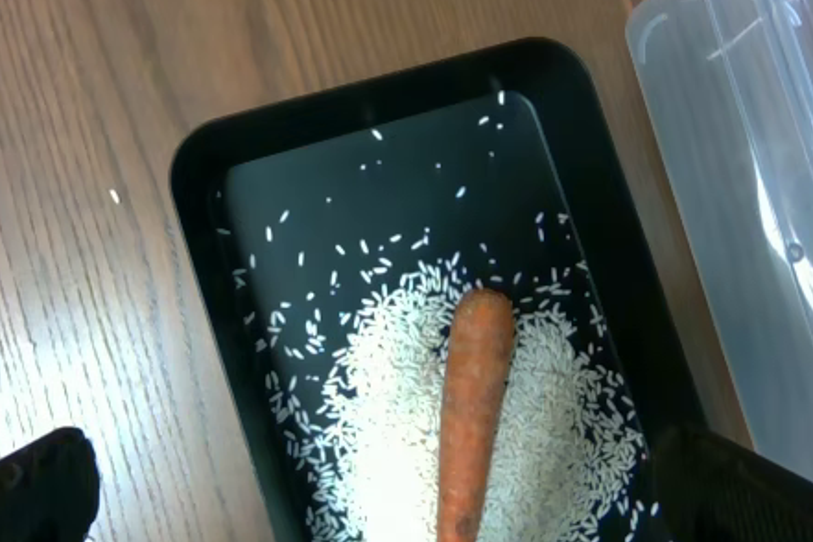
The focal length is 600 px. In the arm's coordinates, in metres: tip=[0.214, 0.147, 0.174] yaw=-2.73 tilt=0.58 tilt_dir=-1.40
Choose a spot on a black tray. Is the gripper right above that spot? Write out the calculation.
Black tray: at (290, 153)
Going straight down, the gripper lands at: (306, 362)
Error right in the image ~ -0.009 m
Error up in the image ~ 0.097 m
Image right, in the arm's axes = (cos(yaw), sin(yaw)) = (cos(-2.73), sin(-2.73)) = (-0.916, -0.400)
Image up, in the arm's axes = (-sin(yaw), cos(yaw)) = (0.400, -0.916)
Move = error right * image right + error up * image up = -0.009 * (-0.916, -0.400) + 0.097 * (0.400, -0.916) = (0.047, -0.085) m
New position = tip + move = (0.214, 0.147) + (0.047, -0.085) = (0.261, 0.062) m
Length of the move = sqrt(0.047**2 + (-0.085)**2) = 0.097 m
Lined up (within 0.02 m)? 0.097 >= 0.02, so no
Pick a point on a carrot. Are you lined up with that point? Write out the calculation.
Carrot: at (483, 319)
Going straight down, the gripper lands at: (306, 362)
Error right in the image ~ 0.075 m
Error up in the image ~ 0.020 m
Image right, in the arm's axes = (cos(yaw), sin(yaw)) = (cos(-2.73), sin(-2.73)) = (-0.916, -0.400)
Image up, in the arm's axes = (-sin(yaw), cos(yaw)) = (0.400, -0.916)
Move = error right * image right + error up * image up = 0.075 * (-0.916, -0.400) + 0.020 * (0.400, -0.916) = (-0.061, -0.048) m
New position = tip + move = (0.214, 0.147) + (-0.061, -0.048) = (0.153, 0.099) m
Length of the move = sqrt((-0.061)**2 + (-0.048)**2) = 0.078 m
Lined up (within 0.02 m)? 0.078 >= 0.02, so no
